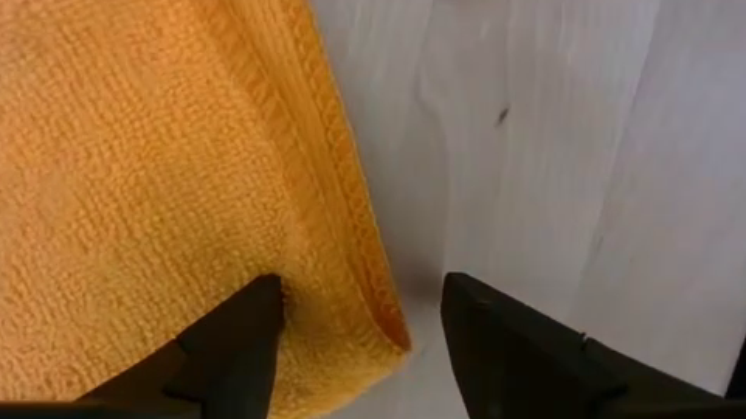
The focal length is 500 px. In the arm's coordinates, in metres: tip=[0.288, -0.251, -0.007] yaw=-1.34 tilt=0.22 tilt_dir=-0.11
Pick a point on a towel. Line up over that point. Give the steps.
Towel: at (82, 155)
Going straight down, the gripper lands at: (356, 300)
Offset right in the picture ≈ -0.056 m
Offset up in the picture ≈ 0.033 m
Picture right, in the arm's axes = (cos(yaw), sin(yaw)) = (cos(-1.34), sin(-1.34)) = (0.229, -0.973)
Picture up, in the arm's axes = (-sin(yaw), cos(yaw)) = (0.973, 0.229)
Move = offset right × picture right + offset up × picture up = -0.056 × (0.229, -0.973) + 0.033 × (0.973, 0.229) = (0.019, 0.062) m
New position = tip + move = (0.288, -0.251) + (0.019, 0.062) = (0.307, -0.189) m
Distance to move = √(0.019² + 0.062²) = 0.065 m
Lined up already (within 0.02 m)? 0.065 ≥ 0.02, so no
